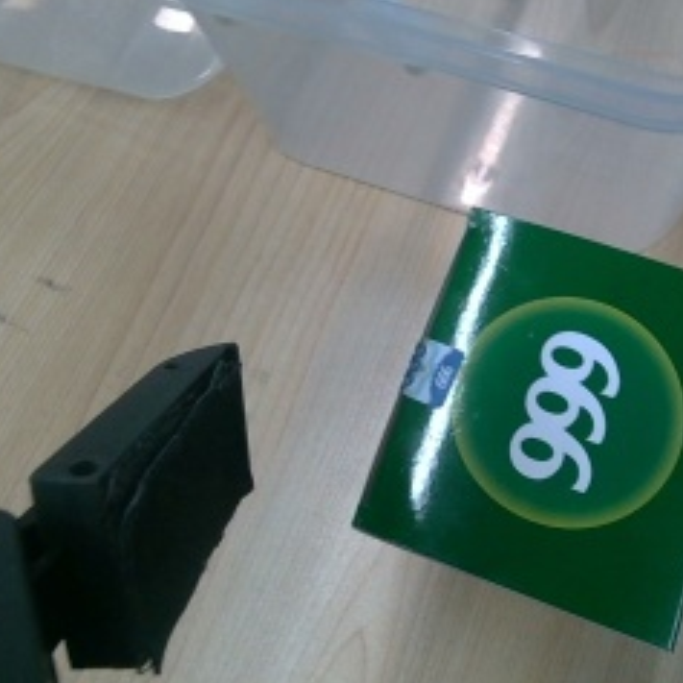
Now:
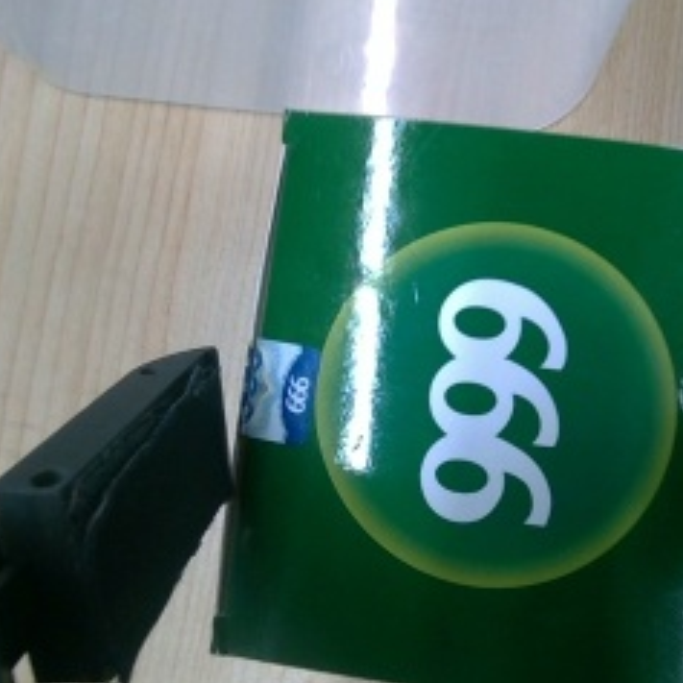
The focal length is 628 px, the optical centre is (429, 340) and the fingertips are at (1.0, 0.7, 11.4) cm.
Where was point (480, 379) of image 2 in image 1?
[560, 392]
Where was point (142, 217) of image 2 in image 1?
[320, 254]
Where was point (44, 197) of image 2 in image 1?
[255, 227]
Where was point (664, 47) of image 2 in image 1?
out of view
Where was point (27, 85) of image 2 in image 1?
[264, 148]
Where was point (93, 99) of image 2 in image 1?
[306, 167]
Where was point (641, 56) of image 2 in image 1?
out of view
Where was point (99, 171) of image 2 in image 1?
[298, 217]
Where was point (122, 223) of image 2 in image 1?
[305, 256]
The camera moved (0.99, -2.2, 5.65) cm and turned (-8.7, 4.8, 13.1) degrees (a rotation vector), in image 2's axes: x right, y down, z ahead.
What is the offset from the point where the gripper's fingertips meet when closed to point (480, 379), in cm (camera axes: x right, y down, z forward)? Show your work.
Match in image 1: (560, 392)
Lens distortion: small
With the camera's turn undone = (560, 392) rotated by (8.7, -4.8, -13.1) degrees = (504, 272)
Disparity in y = 272 - 379 = -107 px
Pixels from centre = 272 - 340 = -68 px
Depth = (focal length * move down - pixels from centre * move ahead) / disparity = (628 * (-2.2) - (-68) * 5.65) / (-107) = (-1381.6 - (-384.2)) / (-107) = -997.4 / (-107) = 9.3 cm
Right of the camera = (x - centre x) * depth / focal length = (480 - 429) * 9.3 / 628 = 0.8 cm
Down from the camera = (y - centre y) * depth / focal length = (379 - 340) * 9.3 / 628 = 0.6 cm
From the fingertips = (right, down, depth) - fingertips = (0.8, 0.6, 9.3) - (1.0, 0.7, 11.4) = (-0.2, -0.1, -2.1) cm
Between the fingers? yes
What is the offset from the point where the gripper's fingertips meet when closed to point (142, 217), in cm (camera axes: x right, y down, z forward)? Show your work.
Match in image 1: (320, 254)
Lens distortion: small
With the camera's turn undone = (320, 254) rotated by (8.7, -4.8, -13.1) degrees = (232, 187)
Disparity in x = 232 - 142 = 90 px
Pixels from centre = 232 - 429 = -197 px
Depth = (focal length * move right - pixels from centre * move ahead) / disparity = (628 * 0.99 - (-197) * 5.65) / 90 = (621.72 - (-1113.05)) / 90 = 1734.77 / 90 = 19.3 cm
Right of the camera = (x - centre x) * depth / focal length = (142 - 429) * 19.3 / 628 = -8.8 cm
Down from the camera = (y - centre y) * depth / focal length = (217 - 340) * 19.3 / 628 = -3.8 cm
From the fingertips = (right, down, depth) - fingertips = (-8.8, -3.8, 19.3) - (1.0, 0.7, 11.4) = (-9.8, -4.5, 7.9) cm
Between the fingers? no
